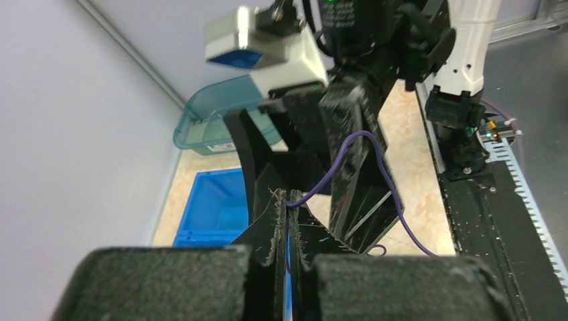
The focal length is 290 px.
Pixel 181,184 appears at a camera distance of 846 mm.
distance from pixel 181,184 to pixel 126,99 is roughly 281 mm
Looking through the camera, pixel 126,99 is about 799 mm away.
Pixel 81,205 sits 644 mm from the camera.
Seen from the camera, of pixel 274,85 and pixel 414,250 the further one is pixel 414,250.
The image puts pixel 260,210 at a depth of 215 mm.
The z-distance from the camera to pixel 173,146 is 940 mm.
